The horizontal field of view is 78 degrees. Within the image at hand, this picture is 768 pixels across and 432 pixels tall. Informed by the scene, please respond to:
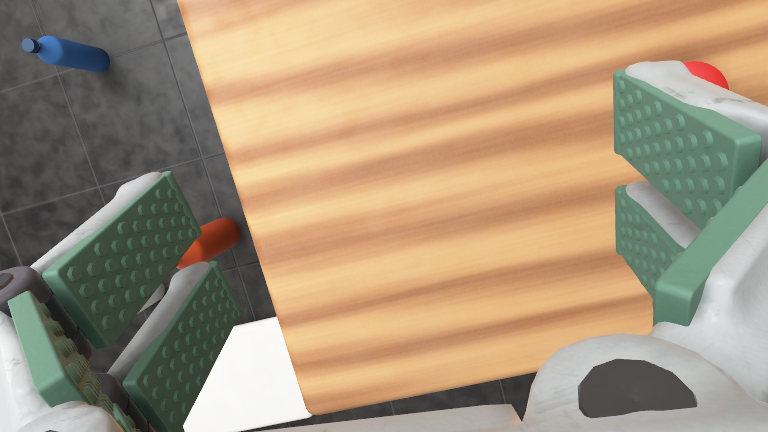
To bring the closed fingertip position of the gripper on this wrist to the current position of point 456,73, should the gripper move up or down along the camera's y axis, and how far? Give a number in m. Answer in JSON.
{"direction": "up", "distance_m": 0.107}

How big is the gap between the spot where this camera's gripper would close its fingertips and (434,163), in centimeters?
25.0

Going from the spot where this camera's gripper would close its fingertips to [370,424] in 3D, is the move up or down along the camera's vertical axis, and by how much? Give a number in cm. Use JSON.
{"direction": "down", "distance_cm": 2.1}

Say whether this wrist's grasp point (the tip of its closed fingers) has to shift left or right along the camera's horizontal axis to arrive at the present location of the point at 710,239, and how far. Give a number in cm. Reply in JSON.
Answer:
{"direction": "right", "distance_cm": 3.2}

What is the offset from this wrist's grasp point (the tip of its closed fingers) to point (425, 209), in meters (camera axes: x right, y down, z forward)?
(0.030, -0.004, 0.251)

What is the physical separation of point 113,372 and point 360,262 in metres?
0.29

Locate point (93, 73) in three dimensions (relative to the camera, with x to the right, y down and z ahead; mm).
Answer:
(-736, -361, 1195)

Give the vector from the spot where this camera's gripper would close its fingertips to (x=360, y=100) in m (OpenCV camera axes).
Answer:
(-0.022, -0.089, 0.240)

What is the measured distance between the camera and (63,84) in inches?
47.52

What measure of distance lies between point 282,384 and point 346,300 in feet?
3.22

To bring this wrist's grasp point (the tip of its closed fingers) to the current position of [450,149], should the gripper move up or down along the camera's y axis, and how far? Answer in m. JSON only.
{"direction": "up", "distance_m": 0.051}

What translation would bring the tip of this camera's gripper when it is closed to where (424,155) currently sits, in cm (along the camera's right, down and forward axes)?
(2.8, -4.6, 24.3)

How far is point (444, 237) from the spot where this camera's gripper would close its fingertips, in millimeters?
258

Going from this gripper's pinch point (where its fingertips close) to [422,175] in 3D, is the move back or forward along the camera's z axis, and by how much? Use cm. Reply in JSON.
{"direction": "forward", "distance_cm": 24.6}

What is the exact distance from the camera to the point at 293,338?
0.41 metres

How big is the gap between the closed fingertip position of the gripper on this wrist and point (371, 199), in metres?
0.25

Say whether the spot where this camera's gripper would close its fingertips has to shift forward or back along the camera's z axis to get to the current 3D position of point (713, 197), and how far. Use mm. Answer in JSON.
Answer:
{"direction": "back", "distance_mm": 52}

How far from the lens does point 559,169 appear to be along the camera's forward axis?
366 mm

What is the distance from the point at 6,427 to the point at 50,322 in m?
0.02

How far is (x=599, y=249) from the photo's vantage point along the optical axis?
0.37 meters
